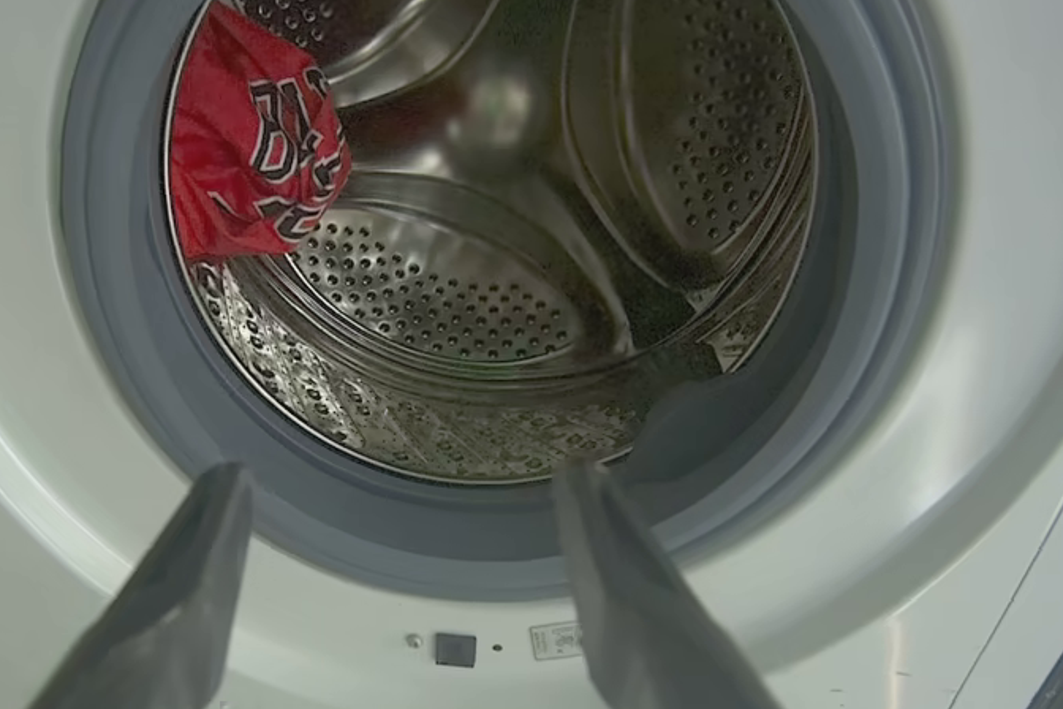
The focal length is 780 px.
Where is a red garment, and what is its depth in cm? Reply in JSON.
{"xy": [257, 138], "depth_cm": 41.4}
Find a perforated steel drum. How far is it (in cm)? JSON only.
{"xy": [544, 265], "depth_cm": 72.3}
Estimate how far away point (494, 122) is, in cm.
65.0
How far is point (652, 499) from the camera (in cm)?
39.5
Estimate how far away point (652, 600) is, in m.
0.08
